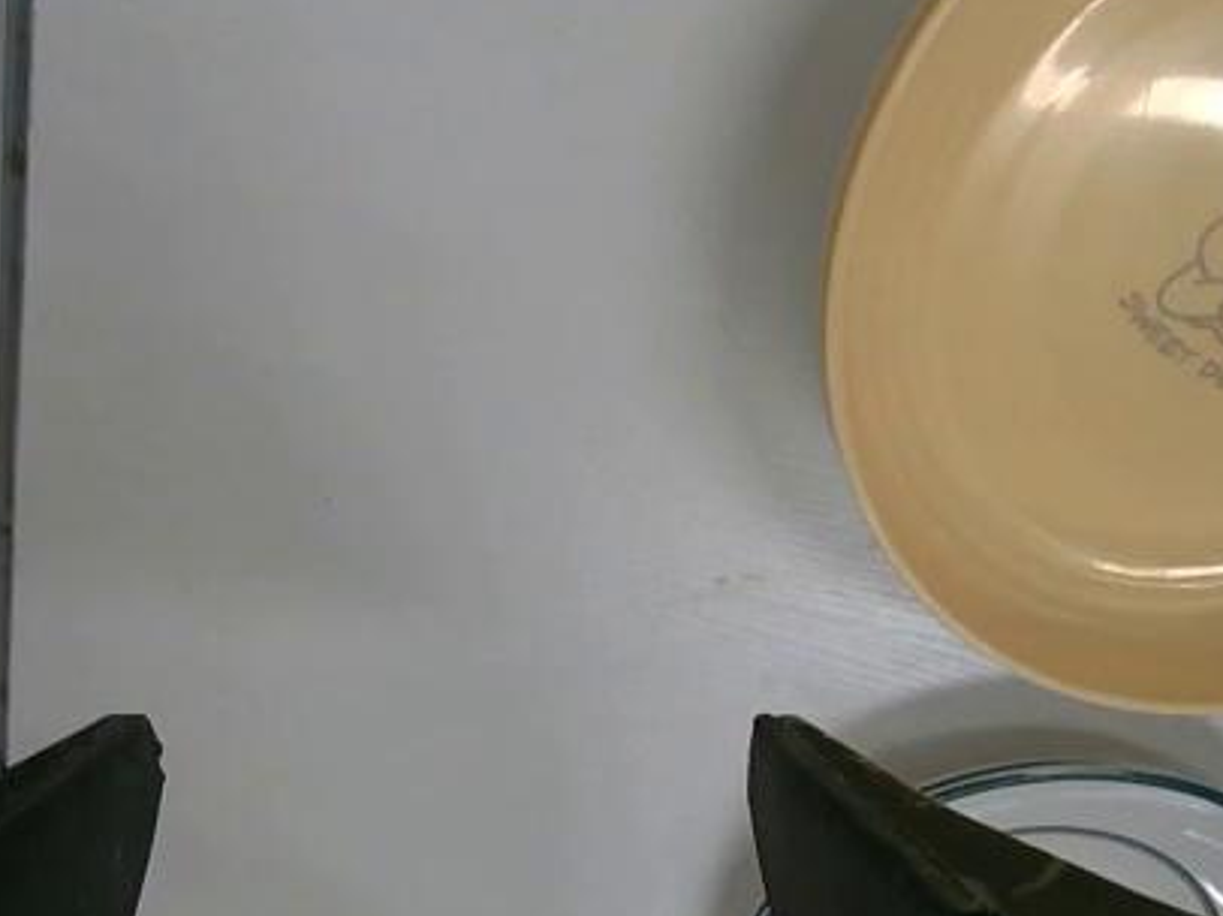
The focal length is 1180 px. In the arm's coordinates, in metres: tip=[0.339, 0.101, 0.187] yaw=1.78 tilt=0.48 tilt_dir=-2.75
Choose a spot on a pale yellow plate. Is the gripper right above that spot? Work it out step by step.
Pale yellow plate: pixel (1134, 305)
Spot straight below the gripper: (528, 408)
Error right in the picture: about 0.137 m
Error up in the picture: about 0.030 m
Picture right, in the arm's axes = (cos(yaw), sin(yaw)) = (cos(1.78), sin(1.78)) = (-0.208, 0.978)
Picture up, in the arm's axes = (-sin(yaw), cos(yaw)) = (-0.978, -0.208)
Move = error right * picture right + error up * picture up = 0.137 * (-0.208, 0.978) + 0.030 * (-0.978, -0.208) = (-0.058, 0.128) m
New position = tip + move = (0.339, 0.101) + (-0.058, 0.128) = (0.281, 0.229) m
Distance to move = sqrt((-0.058)^2 + 0.128^2) = 0.141 m
Lined up (within 0.02 m)? 0.141 >= 0.02, so no
